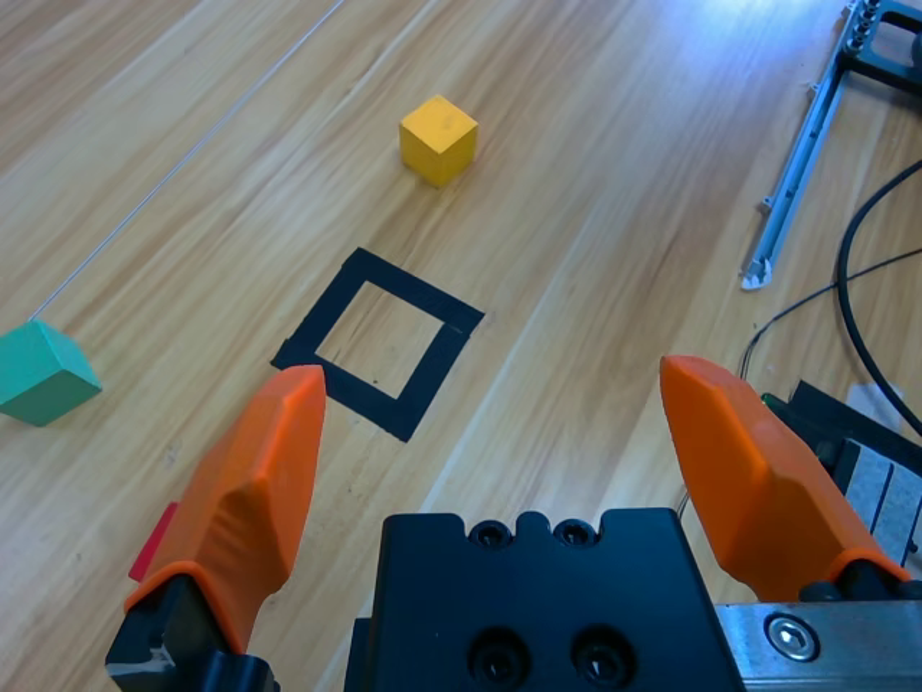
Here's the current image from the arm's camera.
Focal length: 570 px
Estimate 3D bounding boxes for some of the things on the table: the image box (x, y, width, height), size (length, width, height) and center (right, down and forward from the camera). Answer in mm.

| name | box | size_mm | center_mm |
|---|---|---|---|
| yellow cube | [399, 95, 79, 92] | [45, 43, 40] | [-17, -142, 411] |

